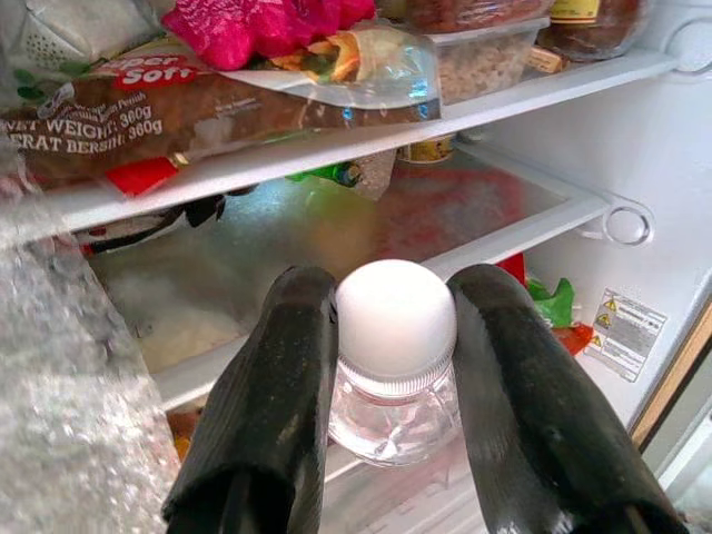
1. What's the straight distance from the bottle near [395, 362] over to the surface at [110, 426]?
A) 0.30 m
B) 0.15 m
B) 0.15 m
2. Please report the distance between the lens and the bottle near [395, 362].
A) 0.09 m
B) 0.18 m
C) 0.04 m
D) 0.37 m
A) 0.09 m
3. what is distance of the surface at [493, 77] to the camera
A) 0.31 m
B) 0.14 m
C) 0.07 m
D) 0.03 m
A) 0.31 m
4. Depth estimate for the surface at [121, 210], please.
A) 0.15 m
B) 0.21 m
B) 0.21 m
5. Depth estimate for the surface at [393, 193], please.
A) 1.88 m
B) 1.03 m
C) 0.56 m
C) 0.56 m
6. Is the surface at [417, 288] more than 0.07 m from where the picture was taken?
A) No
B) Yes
B) Yes
